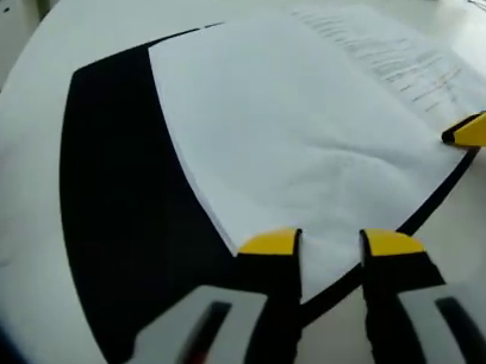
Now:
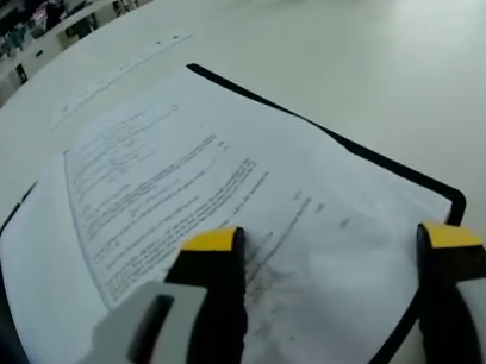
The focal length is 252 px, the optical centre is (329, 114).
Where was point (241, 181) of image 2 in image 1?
[429, 57]
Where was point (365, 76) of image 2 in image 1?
[462, 49]
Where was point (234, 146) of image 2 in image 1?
[419, 46]
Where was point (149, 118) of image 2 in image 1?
[358, 19]
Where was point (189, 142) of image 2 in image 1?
[395, 37]
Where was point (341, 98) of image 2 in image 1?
[454, 52]
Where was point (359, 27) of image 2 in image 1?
[453, 27]
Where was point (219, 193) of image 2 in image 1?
[421, 57]
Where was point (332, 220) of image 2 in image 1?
[468, 77]
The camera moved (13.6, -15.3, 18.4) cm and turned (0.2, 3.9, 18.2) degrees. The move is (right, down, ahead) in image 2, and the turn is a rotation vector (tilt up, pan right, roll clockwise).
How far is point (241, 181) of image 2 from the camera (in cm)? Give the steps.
Match in image 1: (429, 57)
Lens distortion: too large to triangulate
Estimated depth ≈ 14.2 cm
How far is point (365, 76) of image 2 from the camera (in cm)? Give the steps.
Match in image 1: (462, 49)
Lens distortion: too large to triangulate
Estimated depth ≈ 25.1 cm
